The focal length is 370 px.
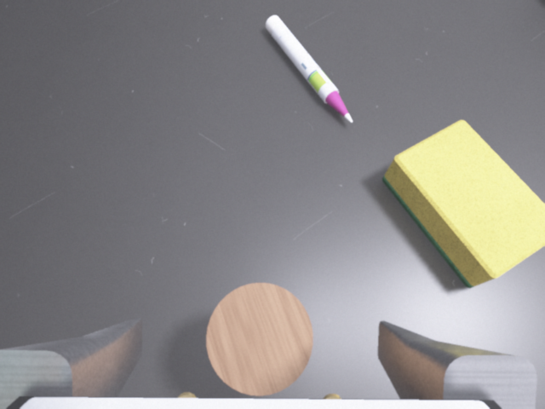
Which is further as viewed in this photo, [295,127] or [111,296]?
[295,127]

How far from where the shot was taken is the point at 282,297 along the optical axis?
187 millimetres

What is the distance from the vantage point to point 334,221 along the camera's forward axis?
0.914ft

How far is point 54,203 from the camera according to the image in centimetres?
28.4

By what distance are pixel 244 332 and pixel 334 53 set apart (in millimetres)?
268

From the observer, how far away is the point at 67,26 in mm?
357

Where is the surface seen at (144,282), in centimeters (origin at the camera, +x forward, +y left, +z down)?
(26.0, 8.9, 5.4)

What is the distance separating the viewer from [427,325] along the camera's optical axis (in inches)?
9.81

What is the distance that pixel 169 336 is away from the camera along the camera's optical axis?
0.246m

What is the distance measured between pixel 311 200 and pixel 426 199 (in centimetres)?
8.1

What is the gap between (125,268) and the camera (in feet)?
0.865

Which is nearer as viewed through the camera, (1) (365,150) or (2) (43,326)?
(2) (43,326)

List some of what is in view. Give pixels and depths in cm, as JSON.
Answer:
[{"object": "sponge", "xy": [467, 204], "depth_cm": 24.6}, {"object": "cylinder", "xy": [260, 339], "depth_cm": 17.9}, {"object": "marker", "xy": [306, 66], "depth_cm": 32.0}]

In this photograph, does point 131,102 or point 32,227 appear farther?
point 131,102

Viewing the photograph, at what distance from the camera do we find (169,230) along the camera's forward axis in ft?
0.903

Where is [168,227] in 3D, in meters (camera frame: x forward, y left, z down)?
(0.276, 0.077, 0.017)

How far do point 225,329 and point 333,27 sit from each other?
300mm

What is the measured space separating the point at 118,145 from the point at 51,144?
0.055 meters
